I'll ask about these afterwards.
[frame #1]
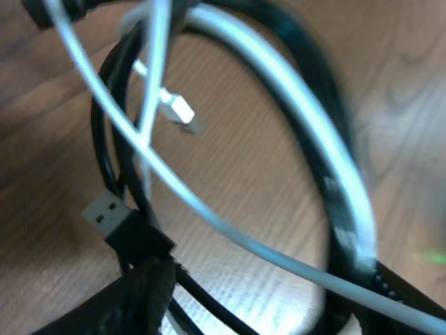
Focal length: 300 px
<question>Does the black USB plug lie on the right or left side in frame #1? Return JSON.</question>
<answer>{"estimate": "left"}</answer>
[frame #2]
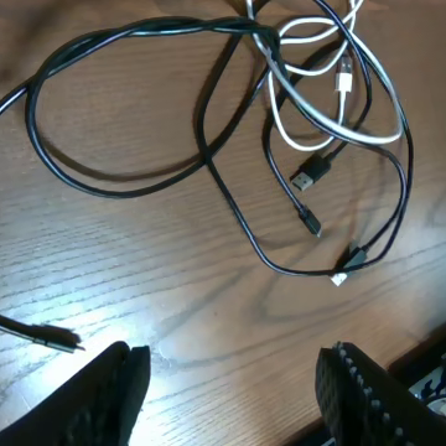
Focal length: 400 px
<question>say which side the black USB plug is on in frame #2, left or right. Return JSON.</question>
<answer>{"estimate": "right"}</answer>
